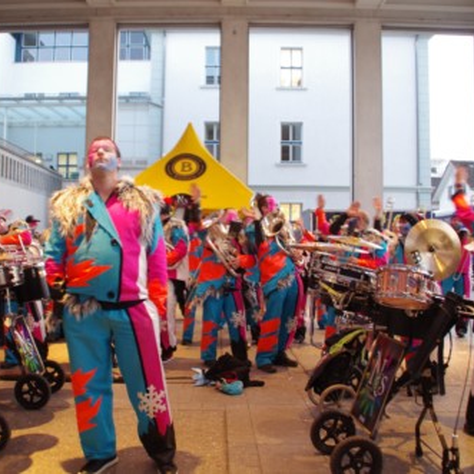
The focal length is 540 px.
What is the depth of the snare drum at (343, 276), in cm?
310.0
